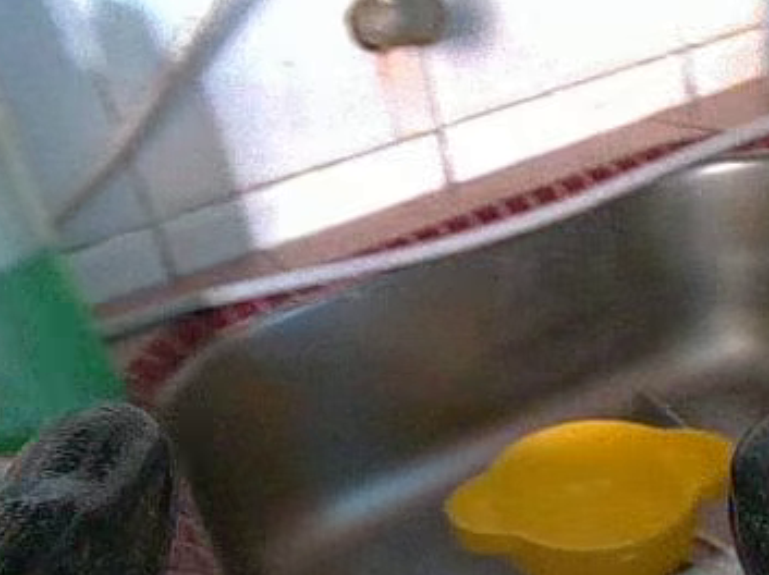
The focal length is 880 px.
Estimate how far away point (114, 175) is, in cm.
48.8
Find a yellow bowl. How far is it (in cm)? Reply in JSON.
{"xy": [589, 504], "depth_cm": 42.5}
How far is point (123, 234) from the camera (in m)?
0.50
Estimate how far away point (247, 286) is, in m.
0.46
